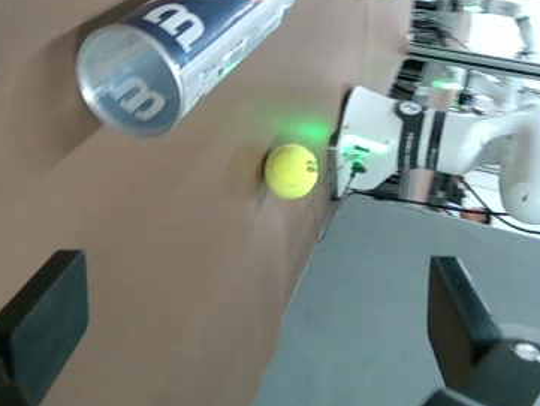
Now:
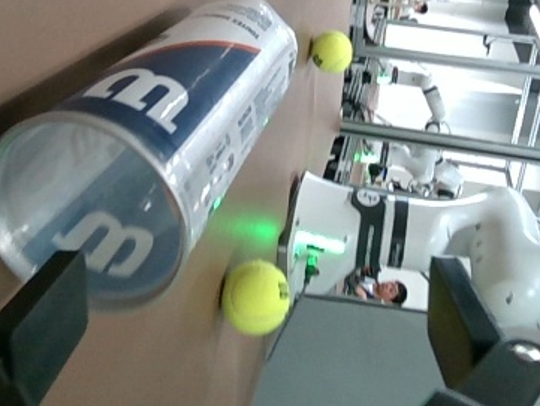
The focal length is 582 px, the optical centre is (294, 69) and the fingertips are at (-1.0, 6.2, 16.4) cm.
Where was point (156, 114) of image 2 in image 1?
[181, 40]
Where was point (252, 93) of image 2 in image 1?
[246, 30]
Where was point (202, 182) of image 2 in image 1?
[198, 82]
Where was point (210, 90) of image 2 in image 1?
[218, 27]
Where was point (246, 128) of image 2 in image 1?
[236, 52]
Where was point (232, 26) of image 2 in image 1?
out of view
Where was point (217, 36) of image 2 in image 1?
out of view
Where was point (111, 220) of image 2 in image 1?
[142, 85]
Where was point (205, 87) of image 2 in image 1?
[216, 24]
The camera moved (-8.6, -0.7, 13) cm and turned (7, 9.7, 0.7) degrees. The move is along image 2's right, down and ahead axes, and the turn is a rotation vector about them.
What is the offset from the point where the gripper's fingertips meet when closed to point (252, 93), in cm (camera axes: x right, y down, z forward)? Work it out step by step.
Match in image 1: (246, 30)
Lens distortion: small
With the camera's turn undone = (246, 30) rotated by (-7, -9.7, -0.7) degrees = (144, 102)
Parallax in x = 144 − 252 = -108 px
Pixels from centre = 144 − 294 = -150 px
Depth = (focal length × move right − pixels from centre × move ahead) / parallax = (582 × (-8.6) − (-150) × 13) / (-108) = (-5005.2 − (-1950)) / (-108) = -3055.2 / (-108) = 28.3 cm
Right of the camera = (x − centre x) × depth / focal length = (252 − 294) × 28.3 / 582 = -2.0 cm
Down from the camera = (y − centre y) × depth / focal length = (93 − 69) × 28.3 / 582 = 1.2 cm
Offset = (right, down, depth) − fingertips = (-2.0, 1.2, 28.3) − (-1.0, 6.2, 16.4) = (-1.0, -5.0, 11.9) cm
Would the fingertips close on that exact spot? no
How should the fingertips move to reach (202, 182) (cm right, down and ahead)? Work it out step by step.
Match in image 1: (198, 82)
Lens distortion: small
With the camera's turn undone = (198, 82) rotated by (-7, -9.7, -0.7) degrees = (92, 158)
Parallax in x = 92 − 202 = -110 px
Pixels from centre = 92 − 294 = -202 px
Depth = (focal length × move right − pixels from centre × move ahead) / parallax = (582 × (-8.6) − (-202) × 13) / (-110) = (-5005.2 − (-2626)) / (-110) = -2379.2 / (-110) = 21.6 cm
Right of the camera = (x − centre x) × depth / focal length = (202 − 294) × 21.6 / 582 = -3.4 cm
Down from the camera = (y − centre y) × depth / focal length = (182 − 69) × 21.6 / 582 = 4.2 cm
Offset = (right, down, depth) − fingertips = (-3.4, 4.2, 21.6) − (-1.0, 6.2, 16.4) = (-2.4, -2.0, 5.2) cm
Would the fingertips close on that exact spot? no
